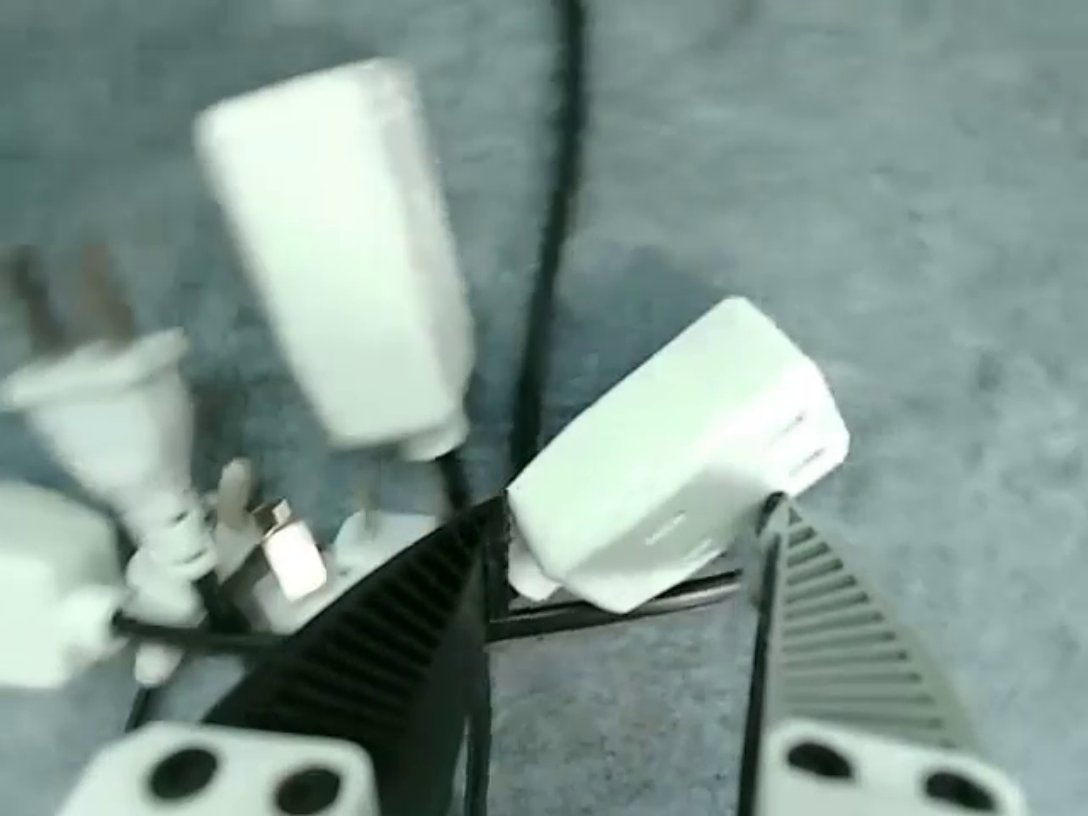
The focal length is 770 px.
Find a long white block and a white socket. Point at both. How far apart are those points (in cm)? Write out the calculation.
Long white block: pixel (340, 254), depth ≈ 9.6 cm
White socket: pixel (672, 459), depth ≈ 10.3 cm
Gap across the image ≈ 5.0 cm
Depth gap = 10.3 - 9.6 = 0.7 cm
Straight-line distance = √(gap across the image² + depth gap²) = √(5.0² + 0.7²) = 5.0 cm
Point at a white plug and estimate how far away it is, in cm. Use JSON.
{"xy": [102, 374], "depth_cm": 10.3}
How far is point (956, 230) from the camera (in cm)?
11.9
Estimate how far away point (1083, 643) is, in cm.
14.7
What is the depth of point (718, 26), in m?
0.110
